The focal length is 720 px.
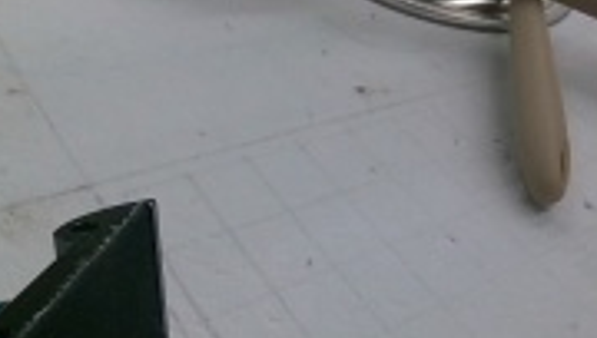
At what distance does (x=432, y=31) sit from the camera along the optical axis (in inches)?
12.09

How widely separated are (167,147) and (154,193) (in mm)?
21

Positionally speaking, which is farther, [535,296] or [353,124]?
[353,124]

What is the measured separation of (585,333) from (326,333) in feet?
0.242

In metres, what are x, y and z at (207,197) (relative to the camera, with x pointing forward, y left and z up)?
(0.206, 0.025, -0.008)

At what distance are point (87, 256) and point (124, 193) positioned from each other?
119mm

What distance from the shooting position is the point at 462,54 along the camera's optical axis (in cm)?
29.7

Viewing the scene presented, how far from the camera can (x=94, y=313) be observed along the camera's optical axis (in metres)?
0.083

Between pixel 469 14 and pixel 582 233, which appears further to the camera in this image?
pixel 469 14

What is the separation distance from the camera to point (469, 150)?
246 mm

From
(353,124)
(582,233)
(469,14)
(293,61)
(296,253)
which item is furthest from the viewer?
(469,14)

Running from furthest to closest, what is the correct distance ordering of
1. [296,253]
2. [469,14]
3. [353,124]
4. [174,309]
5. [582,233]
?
[469,14], [353,124], [582,233], [296,253], [174,309]

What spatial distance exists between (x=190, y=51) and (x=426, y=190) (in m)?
0.098

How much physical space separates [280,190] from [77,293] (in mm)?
136

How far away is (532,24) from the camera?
0.909 feet

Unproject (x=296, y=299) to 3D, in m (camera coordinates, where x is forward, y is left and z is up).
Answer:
(0.183, 0.000, -0.034)

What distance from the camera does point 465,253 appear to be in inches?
8.16

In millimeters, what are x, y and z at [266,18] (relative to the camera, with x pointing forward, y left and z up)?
(289, 12, 59)

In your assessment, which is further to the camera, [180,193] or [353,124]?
[353,124]

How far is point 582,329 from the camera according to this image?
192 millimetres

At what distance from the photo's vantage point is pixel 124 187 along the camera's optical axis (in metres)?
0.203

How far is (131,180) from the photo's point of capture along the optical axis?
206 mm
